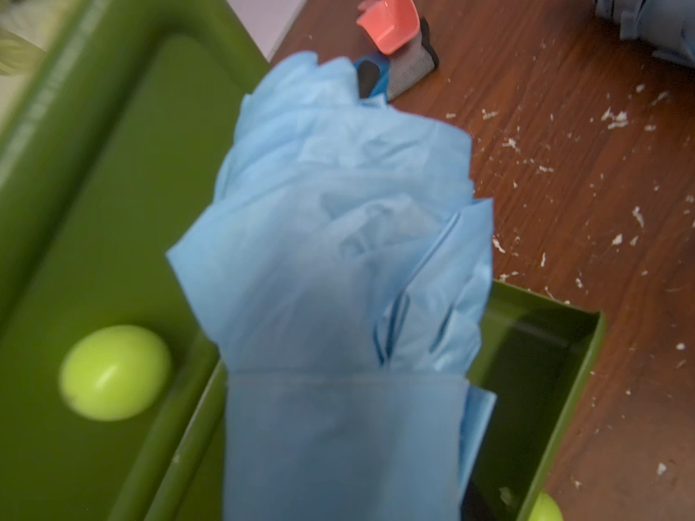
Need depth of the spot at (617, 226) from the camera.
19.5 cm

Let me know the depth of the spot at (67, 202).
7.7 cm

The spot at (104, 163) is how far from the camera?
8.2 cm

